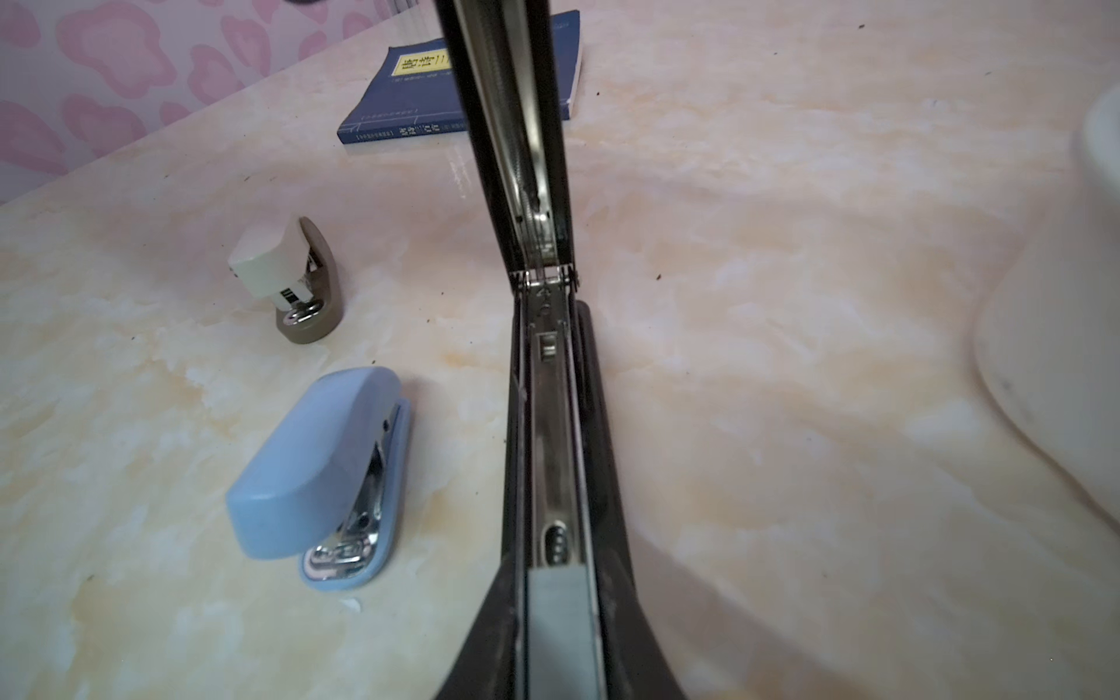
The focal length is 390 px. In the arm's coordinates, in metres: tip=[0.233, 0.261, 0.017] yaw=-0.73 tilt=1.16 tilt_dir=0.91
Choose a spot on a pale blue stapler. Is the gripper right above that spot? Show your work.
Pale blue stapler: at (312, 501)
Where the gripper would land: (552, 574)
Offset right in the picture ≈ -0.056 m
Offset up in the picture ≈ 0.013 m
Picture right, in the arm's axes = (cos(yaw), sin(yaw)) = (cos(-0.73), sin(-0.73)) = (0.745, -0.667)
Picture up, in the arm's axes = (-sin(yaw), cos(yaw)) = (0.667, 0.745)
Move = offset right · picture right + offset up · picture up = -0.056 · (0.745, -0.667) + 0.013 · (0.667, 0.745) = (-0.033, 0.047) m
Target = tip + move = (0.233, 0.261) + (-0.033, 0.047) = (0.200, 0.308) m
Length of the move = √((-0.033)² + 0.047²) = 0.057 m
Lined up (within 0.02 m)? 0.057 ≥ 0.02, so no
